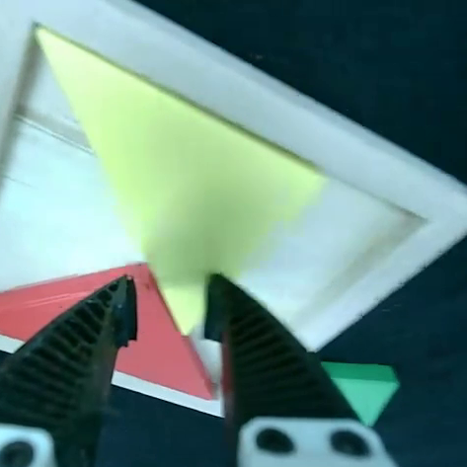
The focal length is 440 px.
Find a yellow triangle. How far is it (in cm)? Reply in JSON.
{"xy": [204, 190], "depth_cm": 11.8}
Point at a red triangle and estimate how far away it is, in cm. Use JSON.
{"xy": [163, 357], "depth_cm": 16.8}
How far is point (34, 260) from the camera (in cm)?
14.3
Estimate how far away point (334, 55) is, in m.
0.093
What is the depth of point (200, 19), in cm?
9.0
